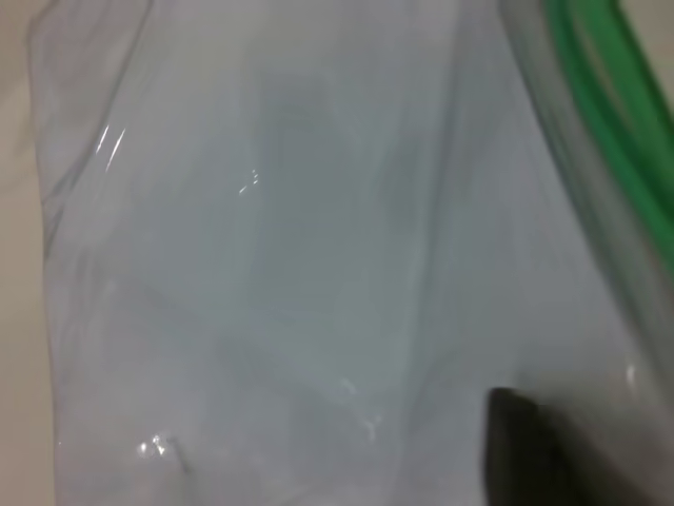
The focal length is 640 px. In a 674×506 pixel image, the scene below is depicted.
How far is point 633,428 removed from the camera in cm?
13.9

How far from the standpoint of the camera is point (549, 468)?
0.10 m

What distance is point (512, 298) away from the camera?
0.16m

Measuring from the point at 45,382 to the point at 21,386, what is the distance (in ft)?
0.05

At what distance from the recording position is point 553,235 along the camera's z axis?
0.16 metres

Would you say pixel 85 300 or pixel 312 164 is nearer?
pixel 312 164

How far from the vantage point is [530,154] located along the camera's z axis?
16.7 cm

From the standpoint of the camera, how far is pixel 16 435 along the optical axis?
26.7 cm

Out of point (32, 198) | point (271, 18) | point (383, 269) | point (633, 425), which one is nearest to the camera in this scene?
point (633, 425)

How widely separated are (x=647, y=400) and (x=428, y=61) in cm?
11.0

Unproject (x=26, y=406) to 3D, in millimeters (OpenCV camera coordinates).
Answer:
(-126, 61, 267)

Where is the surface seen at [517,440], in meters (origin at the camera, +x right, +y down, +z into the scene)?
(0.030, 0.029, 0.103)

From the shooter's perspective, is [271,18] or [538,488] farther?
[271,18]

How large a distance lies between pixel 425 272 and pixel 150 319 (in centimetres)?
11.3

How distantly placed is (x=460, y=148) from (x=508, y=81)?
0.070 ft

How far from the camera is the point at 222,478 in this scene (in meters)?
0.20

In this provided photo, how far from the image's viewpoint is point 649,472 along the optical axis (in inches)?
4.87

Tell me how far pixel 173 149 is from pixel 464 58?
11.9 cm

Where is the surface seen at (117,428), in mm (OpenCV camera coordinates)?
(-78, 62, 235)

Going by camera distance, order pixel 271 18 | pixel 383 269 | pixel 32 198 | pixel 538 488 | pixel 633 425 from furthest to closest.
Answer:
pixel 32 198
pixel 271 18
pixel 383 269
pixel 633 425
pixel 538 488

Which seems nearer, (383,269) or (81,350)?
(383,269)

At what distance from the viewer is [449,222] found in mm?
176
